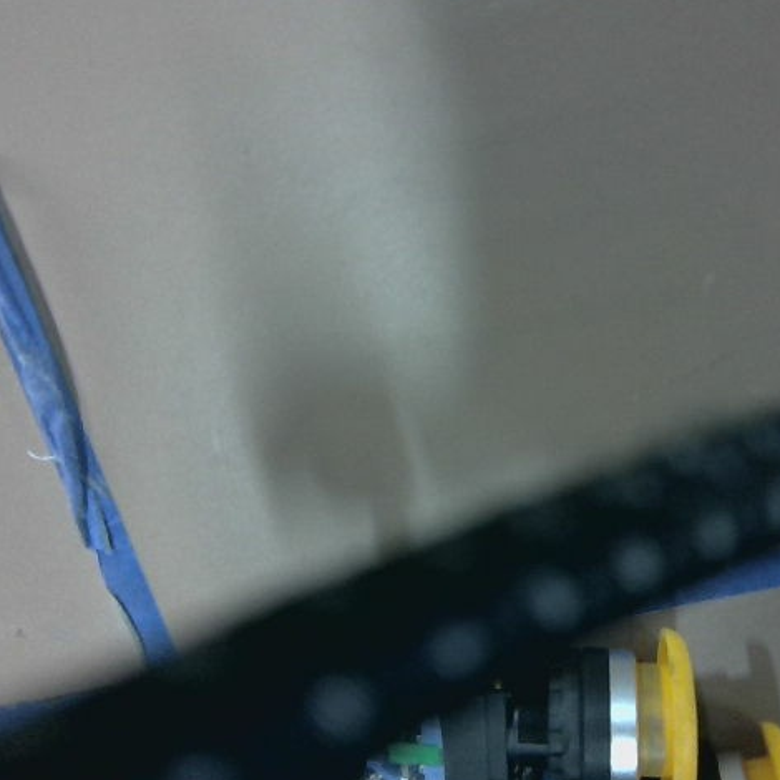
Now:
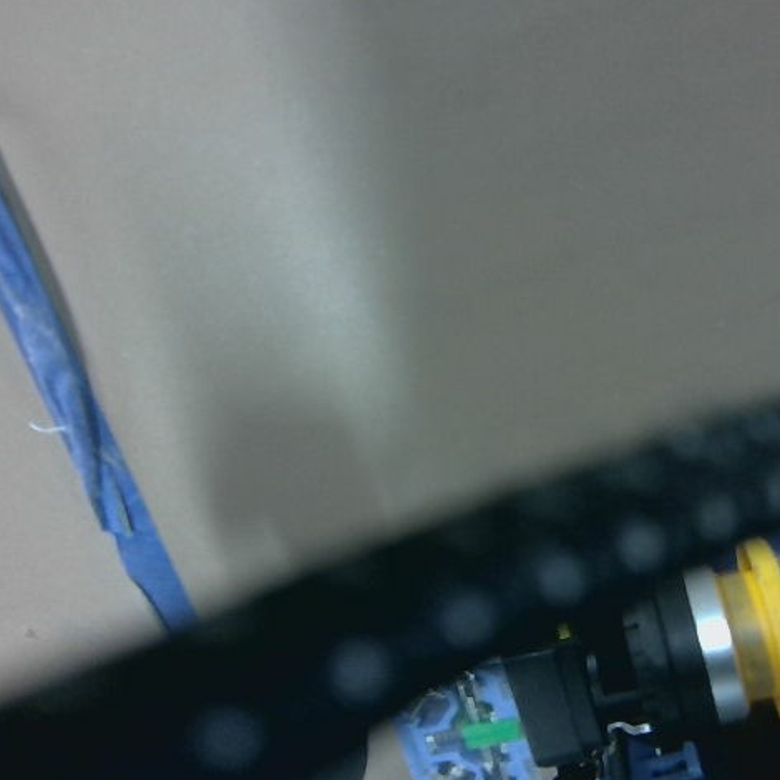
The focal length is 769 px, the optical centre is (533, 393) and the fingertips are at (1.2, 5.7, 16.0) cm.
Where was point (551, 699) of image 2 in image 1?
[473, 740]
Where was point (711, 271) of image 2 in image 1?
[627, 351]
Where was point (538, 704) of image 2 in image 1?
[461, 742]
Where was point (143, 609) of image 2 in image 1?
[118, 618]
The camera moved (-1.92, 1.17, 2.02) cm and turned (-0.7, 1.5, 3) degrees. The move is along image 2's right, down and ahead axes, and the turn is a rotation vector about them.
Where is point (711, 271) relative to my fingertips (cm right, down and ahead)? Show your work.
Same point in image 1: (627, 351)
Lens distortion: small
With the camera's turn undone = (627, 351) rotated by (0.7, -1.5, -3) degrees = (604, 337)
Disparity in x = 604 - 711 = -107 px
Pixels from centre = 604 - 533 = 71 px
Depth = (focal length * move right - pixels from centre * move ahead) / disparity = (769 * (-1.92) - 71 * 2.02) / (-107) = (-1476.48 - 143.42) / (-107) = -1619.9 / (-107) = 15.1 cm
Right of the camera = (x - centre x) * depth / focal length = (711 - 533) * 15.1 / 769 = 3.5 cm
Down from the camera = (y - centre y) * depth / focal length = (271 - 393) * 15.1 / 769 = -2.4 cm
From the fingertips = (right, down, depth) - fingertips = (3.5, -2.4, 15.1) - (1.2, 5.7, 16.0) = (2.3, -8.1, -0.9) cm
Between the fingers? no
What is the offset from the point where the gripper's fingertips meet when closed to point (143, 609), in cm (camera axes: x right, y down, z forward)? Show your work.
Same point in image 1: (118, 618)
Lens distortion: small
With the camera's turn undone = (118, 618) rotated by (0.7, -1.5, -3) degrees = (106, 633)
Disparity in x = 106 - 143 = -37 px
Pixels from centre = 106 - 533 = -427 px
Depth = (focal length * move right - pixels from centre * move ahead) / disparity = (769 * (-1.92) - (-427) * 2.02) / (-37) = (-1476.48 - (-862.54)) / (-37) = -613.94 / (-37) = 16.6 cm
Right of the camera = (x - centre x) * depth / focal length = (143 - 533) * 16.6 / 769 = -8.4 cm
Down from the camera = (y - centre y) * depth / focal length = (609 - 393) * 16.6 / 769 = 4.7 cm
From the fingertips = (right, down, depth) - fingertips = (-8.4, 4.7, 16.6) - (1.2, 5.7, 16.0) = (-9.6, -1.0, 0.6) cm
Between the fingers? no
